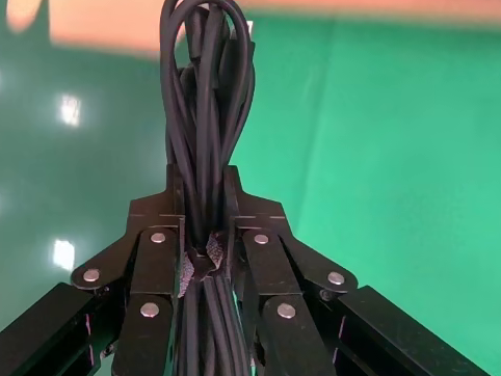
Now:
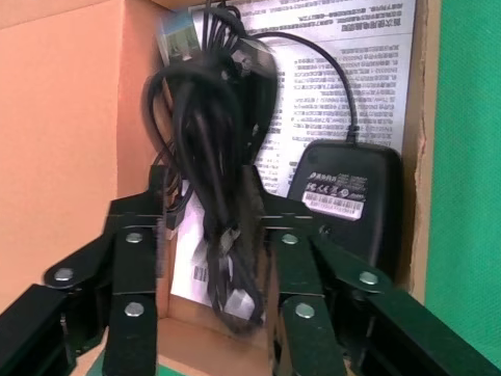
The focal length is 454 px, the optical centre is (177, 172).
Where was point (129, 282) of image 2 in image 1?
on the gripper
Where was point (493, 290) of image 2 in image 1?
out of view
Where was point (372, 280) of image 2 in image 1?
on the gripper
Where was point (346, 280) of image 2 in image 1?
on the gripper
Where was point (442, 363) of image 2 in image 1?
on the gripper
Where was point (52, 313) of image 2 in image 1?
on the gripper
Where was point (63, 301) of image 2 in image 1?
on the gripper
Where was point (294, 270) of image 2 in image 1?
on the gripper
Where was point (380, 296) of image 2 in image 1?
on the gripper
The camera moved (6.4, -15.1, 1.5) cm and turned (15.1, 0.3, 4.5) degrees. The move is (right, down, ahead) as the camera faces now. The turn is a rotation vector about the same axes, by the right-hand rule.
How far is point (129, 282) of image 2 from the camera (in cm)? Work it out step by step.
Match in image 1: it moves with the camera, so can't triangulate
Depth by eye ~ 10.3 cm
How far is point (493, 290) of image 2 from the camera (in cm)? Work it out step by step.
Match in image 1: out of view, so can't triangulate
Depth by eye ~ 20.1 cm
